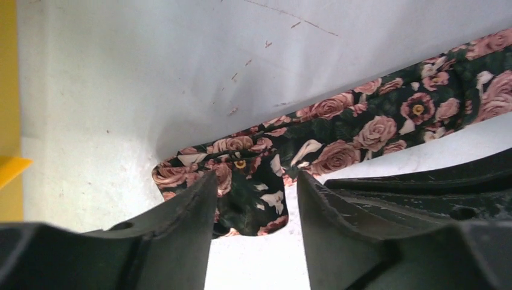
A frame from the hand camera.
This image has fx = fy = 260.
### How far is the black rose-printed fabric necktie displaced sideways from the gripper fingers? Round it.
14 cm to the right

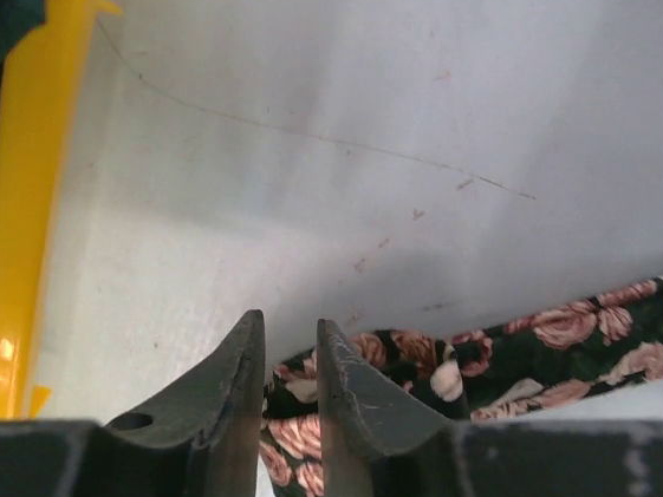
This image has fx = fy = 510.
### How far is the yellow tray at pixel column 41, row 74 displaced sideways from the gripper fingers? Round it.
4 cm to the left

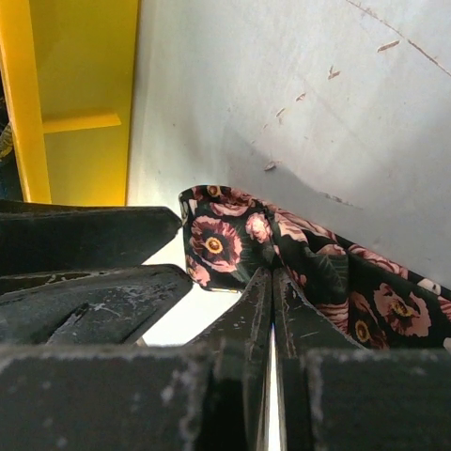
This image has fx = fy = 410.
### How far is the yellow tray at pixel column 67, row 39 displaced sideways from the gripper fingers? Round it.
9 cm to the left

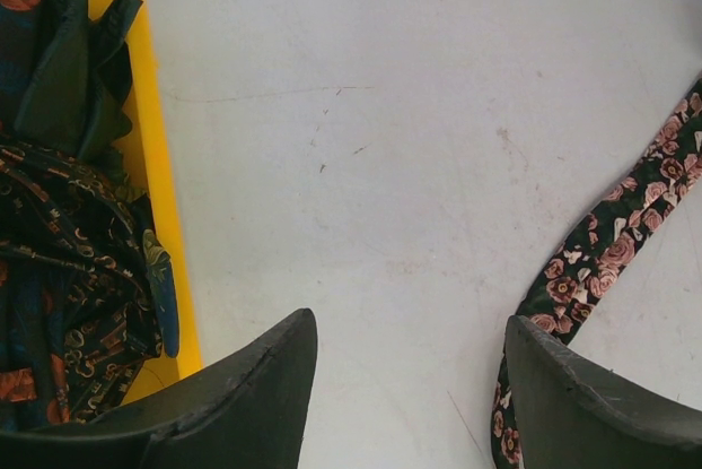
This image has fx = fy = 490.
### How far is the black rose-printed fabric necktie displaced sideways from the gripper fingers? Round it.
15 cm to the right

